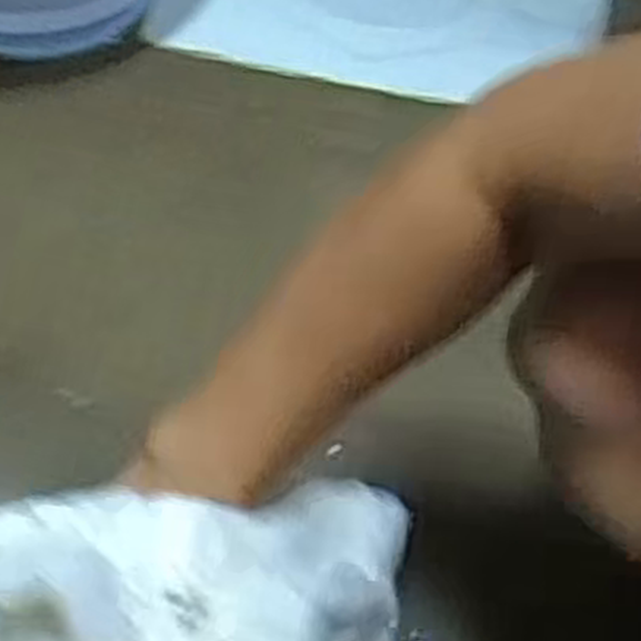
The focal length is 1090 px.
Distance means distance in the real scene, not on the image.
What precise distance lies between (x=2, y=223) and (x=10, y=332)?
0.291 feet

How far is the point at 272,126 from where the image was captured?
3.042 feet

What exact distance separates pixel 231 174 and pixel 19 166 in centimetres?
17.4

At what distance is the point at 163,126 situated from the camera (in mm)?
914

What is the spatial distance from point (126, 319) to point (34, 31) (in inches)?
9.95

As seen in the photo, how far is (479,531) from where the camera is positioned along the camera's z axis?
0.852 m

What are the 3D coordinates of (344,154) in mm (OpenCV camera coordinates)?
(20, -141, 913)

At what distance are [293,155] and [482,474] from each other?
0.991 feet

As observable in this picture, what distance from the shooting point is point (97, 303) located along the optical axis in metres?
0.863

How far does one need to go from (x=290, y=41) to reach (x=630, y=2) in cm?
32.1

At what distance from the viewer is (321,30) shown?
0.983m

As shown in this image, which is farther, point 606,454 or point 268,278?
point 268,278

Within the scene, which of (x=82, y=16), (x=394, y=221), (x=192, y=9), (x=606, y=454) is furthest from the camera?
(x=192, y=9)

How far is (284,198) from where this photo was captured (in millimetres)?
892

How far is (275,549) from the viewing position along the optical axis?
1.463 feet

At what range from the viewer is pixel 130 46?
95.4 centimetres

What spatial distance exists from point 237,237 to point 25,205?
0.173m

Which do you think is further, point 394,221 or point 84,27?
point 84,27

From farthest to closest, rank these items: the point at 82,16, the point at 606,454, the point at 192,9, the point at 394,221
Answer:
1. the point at 192,9
2. the point at 82,16
3. the point at 606,454
4. the point at 394,221

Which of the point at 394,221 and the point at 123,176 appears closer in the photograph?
the point at 394,221

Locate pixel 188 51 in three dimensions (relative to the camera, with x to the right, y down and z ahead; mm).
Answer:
(-120, -243, 962)

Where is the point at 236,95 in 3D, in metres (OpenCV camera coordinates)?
(-0.075, -0.199, 0.947)

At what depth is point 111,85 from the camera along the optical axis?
0.933 metres
